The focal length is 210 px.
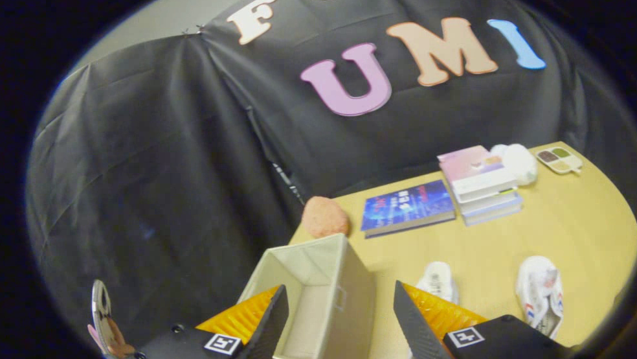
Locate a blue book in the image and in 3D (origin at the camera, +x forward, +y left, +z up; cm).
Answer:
(408,208), at (53.7, -24.4, -8.8)

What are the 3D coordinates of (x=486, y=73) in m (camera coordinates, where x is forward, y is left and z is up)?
(0.508, -0.595, 0.498)

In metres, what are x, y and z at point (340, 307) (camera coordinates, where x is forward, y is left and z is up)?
(0.231, -0.025, -0.192)

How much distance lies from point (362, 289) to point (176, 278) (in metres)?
0.590

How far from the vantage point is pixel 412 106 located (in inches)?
28.16

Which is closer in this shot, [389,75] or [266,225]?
[389,75]

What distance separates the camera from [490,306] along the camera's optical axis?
203mm

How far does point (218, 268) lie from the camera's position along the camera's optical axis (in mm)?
641

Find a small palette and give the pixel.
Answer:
[560, 160]

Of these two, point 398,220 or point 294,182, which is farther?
point 294,182

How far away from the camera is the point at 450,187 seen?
0.529m

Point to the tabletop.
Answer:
[569, 225]

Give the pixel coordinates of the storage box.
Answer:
[327, 302]

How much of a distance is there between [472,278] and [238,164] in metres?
0.911

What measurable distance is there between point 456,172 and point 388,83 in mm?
463

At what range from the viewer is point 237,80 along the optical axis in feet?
2.852

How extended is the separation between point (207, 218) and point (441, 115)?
0.965 meters

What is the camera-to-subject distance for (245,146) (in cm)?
89.5

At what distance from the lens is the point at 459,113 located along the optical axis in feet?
2.122

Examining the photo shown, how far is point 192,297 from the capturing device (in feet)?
1.680

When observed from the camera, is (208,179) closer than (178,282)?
No
